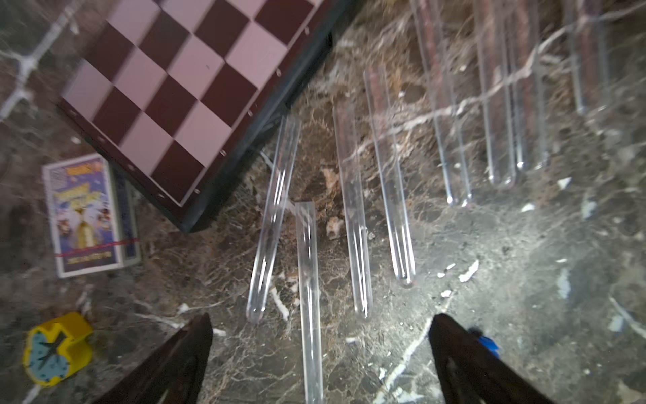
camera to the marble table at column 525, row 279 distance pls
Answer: Its depth is about 161 mm.
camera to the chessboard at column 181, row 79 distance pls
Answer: Its depth is about 161 mm.
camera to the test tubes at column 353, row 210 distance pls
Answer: Its depth is about 175 mm.
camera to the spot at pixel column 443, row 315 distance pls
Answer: Its depth is about 88 mm.
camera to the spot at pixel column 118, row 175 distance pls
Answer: Its depth is about 189 mm.
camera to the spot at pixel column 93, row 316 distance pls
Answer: Its depth is about 203 mm.
